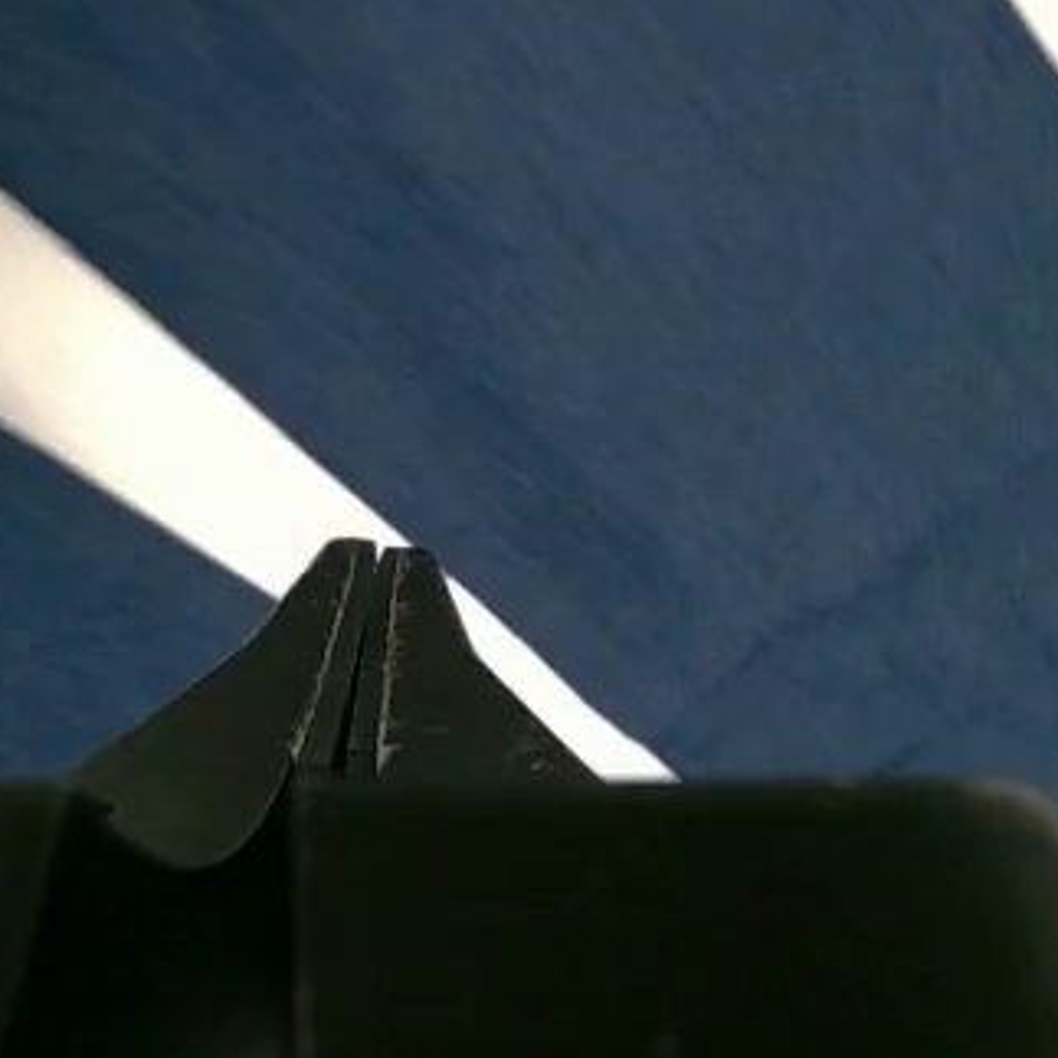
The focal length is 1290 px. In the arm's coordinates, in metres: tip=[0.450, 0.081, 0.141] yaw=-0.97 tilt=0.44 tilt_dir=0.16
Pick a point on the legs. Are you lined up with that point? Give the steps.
Legs: at (646, 188)
Where the gripper would land: (276, 221)
Offset right in the image ≈ 0.077 m
Offset up in the image ≈ 0.003 m
Image right, in the arm's axes = (cos(yaw), sin(yaw)) = (cos(-0.97), sin(-0.97)) = (0.565, -0.825)
Image up, in the arm's axes = (-sin(yaw), cos(yaw)) = (0.825, 0.565)
Move = offset right × image right + offset up × image up = 0.077 × (0.565, -0.825) + 0.003 × (0.825, 0.565) = (0.046, -0.062) m
New position = tip + move = (0.450, 0.081) + (0.046, -0.062) = (0.496, 0.019) m
Distance to move = √(0.046² + (-0.062)²) = 0.077 m
Lined up (within 0.02 m)? 0.077 ≥ 0.02, so no
